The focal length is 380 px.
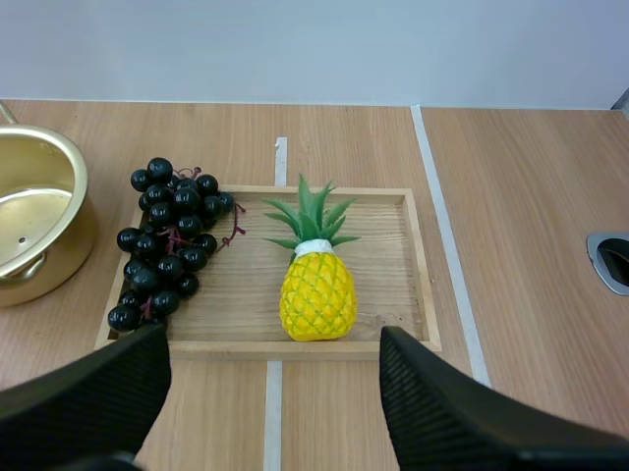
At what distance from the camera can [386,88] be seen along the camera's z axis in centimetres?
45.5

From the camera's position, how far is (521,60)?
0.427 metres

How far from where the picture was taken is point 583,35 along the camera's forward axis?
40.4cm

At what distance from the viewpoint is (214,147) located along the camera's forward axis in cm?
42.7

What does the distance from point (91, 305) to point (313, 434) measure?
21.4 cm

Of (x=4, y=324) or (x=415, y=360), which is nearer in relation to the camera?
(x=415, y=360)

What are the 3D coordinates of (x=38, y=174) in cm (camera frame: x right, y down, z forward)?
(-26.8, -6.2, 36.4)

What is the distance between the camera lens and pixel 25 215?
36.0 cm

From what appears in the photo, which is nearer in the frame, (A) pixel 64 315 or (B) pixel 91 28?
(A) pixel 64 315

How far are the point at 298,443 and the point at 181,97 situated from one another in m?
0.398

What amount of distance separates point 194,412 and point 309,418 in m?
0.086

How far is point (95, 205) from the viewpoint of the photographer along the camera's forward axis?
0.380 metres

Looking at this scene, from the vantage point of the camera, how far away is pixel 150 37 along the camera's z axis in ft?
1.297

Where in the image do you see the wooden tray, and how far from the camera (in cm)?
(419, 265), 33.0 cm

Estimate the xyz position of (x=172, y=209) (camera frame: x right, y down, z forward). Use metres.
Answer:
(-0.120, -0.024, 0.315)

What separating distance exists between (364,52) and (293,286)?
0.927 ft

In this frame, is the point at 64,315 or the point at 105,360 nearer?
the point at 105,360

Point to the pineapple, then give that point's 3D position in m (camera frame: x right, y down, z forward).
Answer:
(317, 294), at (0.000, 0.039, 0.267)

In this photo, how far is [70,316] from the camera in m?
0.320

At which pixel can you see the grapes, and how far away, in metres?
[166, 246], 0.319 metres
